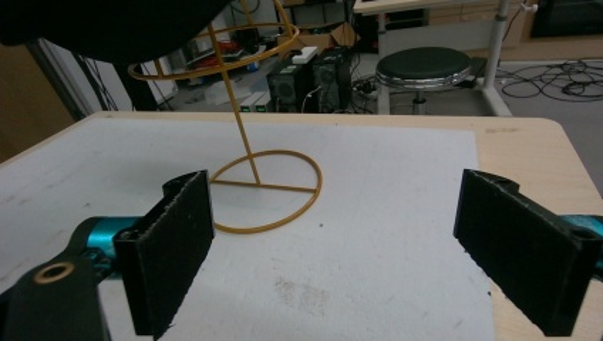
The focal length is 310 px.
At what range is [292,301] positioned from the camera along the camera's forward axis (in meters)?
0.258

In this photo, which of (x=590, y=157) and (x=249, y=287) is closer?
(x=249, y=287)

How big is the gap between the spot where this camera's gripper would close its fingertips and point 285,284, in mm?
188

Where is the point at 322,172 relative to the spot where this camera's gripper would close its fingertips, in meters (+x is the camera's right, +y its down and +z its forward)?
(0.018, -0.003, 0.285)

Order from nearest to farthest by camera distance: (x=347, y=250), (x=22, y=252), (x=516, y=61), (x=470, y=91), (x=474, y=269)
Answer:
1. (x=474, y=269)
2. (x=347, y=250)
3. (x=22, y=252)
4. (x=470, y=91)
5. (x=516, y=61)

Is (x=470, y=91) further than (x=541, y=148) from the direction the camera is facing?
Yes

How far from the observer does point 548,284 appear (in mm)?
64

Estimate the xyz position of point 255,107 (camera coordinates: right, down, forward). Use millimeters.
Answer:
(-288, -397, 1953)

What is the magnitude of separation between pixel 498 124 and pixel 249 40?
2948 millimetres

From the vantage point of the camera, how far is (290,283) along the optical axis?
10.77 inches

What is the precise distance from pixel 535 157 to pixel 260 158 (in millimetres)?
354

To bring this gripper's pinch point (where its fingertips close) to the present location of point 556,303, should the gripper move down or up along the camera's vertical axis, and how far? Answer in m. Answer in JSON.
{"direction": "down", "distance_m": 0.021}

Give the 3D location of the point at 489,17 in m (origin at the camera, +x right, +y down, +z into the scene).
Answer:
(1.086, -0.877, 1.762)

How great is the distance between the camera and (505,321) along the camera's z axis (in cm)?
21.8

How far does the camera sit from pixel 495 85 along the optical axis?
188.6 cm

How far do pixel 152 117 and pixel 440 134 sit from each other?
0.571 m

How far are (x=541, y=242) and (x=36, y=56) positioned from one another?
1973 mm

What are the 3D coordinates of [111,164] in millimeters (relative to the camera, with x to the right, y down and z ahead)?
(-318, -10, 517)

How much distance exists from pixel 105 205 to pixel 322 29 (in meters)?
2.616

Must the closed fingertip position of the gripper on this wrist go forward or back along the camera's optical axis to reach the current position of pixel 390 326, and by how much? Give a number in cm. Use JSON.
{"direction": "forward", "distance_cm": 11.6}

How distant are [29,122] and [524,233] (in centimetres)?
193.8

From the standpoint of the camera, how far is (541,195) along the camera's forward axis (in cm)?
32.5

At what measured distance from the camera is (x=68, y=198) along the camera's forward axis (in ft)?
1.483

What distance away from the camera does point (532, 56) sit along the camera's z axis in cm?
207.9

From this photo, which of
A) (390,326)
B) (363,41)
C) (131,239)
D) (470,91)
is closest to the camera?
(131,239)

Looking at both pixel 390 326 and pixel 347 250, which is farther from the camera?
pixel 347 250

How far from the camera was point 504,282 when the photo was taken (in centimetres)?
7.8
